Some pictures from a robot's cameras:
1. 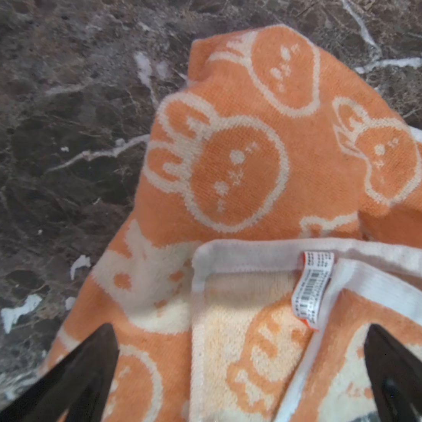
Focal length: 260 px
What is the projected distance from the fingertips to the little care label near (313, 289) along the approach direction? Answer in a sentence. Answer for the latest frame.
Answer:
In the gripper's forward direction, the gap from the tips to the little care label near (313, 289) measures 2.9cm.
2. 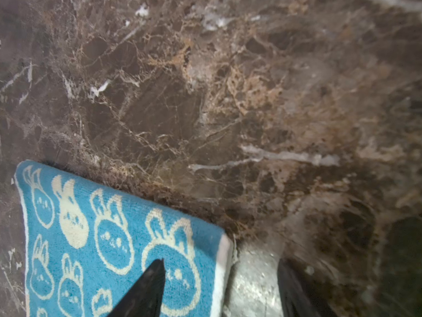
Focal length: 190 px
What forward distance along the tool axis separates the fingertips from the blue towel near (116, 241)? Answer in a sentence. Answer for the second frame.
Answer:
Moving straight along its axis, the tool tip reaches the level of the blue towel near (116, 241) after 4.5cm.
